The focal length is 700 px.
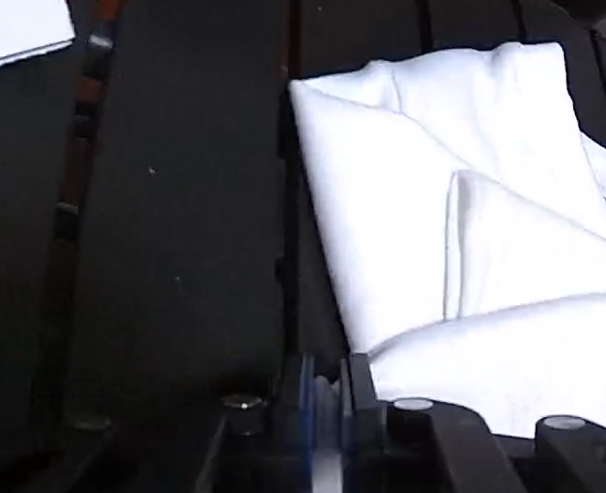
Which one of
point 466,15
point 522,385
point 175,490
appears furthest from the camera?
point 466,15

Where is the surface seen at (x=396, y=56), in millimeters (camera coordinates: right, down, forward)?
(33, -67, 240)

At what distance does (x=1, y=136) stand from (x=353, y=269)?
97 millimetres

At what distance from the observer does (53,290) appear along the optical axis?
0.156 metres

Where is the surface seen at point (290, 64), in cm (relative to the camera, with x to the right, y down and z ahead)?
(-0.4, -5.8, 21.7)

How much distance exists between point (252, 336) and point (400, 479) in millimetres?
77

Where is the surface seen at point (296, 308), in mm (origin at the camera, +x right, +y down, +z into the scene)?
(-2, 16, 184)

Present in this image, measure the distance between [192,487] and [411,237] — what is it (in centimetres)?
13.1

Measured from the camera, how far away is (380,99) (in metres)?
0.215

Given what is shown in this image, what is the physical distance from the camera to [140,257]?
0.165 metres

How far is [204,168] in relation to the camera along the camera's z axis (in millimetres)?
184

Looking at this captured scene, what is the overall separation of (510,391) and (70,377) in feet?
0.371

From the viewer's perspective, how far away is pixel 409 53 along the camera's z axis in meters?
0.246

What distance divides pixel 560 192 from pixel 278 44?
118 mm

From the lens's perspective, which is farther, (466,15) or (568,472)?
(466,15)

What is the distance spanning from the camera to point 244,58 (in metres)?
0.204

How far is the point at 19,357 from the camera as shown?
141mm

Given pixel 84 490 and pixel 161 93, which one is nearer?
pixel 84 490

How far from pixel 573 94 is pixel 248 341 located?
8.17 inches

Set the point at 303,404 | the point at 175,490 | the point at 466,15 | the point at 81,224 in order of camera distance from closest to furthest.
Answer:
the point at 175,490 → the point at 303,404 → the point at 81,224 → the point at 466,15

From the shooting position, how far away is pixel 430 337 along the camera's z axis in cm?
17.9

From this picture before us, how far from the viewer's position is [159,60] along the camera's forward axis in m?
0.188

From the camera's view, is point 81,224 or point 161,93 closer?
point 81,224
